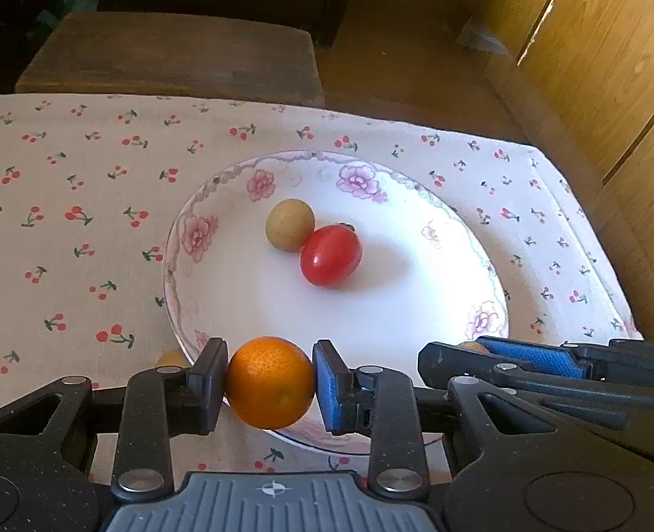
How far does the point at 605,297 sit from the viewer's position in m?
0.310

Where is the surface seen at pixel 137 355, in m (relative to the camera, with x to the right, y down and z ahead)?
(-0.091, 0.044, 0.195)

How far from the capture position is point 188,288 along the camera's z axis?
0.658 feet

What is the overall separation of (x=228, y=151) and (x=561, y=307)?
0.271 m

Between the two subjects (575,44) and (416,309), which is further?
(575,44)

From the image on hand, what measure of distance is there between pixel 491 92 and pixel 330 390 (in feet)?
3.783

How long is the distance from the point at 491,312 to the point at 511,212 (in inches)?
5.70

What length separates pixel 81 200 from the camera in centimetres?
24.0

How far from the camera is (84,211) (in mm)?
236

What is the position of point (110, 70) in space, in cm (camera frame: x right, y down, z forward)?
(-18.3, -16.9, 31.7)

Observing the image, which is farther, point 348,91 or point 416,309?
point 348,91

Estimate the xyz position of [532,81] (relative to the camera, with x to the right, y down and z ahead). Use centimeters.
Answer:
(51.1, -43.6, 91.5)

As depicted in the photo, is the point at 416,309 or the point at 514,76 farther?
the point at 514,76

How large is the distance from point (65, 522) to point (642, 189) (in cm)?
87.2

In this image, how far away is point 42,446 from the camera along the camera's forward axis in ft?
0.199

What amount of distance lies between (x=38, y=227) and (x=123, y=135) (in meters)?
0.100

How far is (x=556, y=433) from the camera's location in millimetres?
70

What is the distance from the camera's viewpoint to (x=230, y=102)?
329mm

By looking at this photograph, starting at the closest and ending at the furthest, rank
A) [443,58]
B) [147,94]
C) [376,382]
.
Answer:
[376,382] → [147,94] → [443,58]

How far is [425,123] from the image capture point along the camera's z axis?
34.10 inches

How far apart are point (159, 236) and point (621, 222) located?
802 millimetres

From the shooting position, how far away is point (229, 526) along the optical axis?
50 mm

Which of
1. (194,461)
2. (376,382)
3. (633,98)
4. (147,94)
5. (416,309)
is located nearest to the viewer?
(376,382)
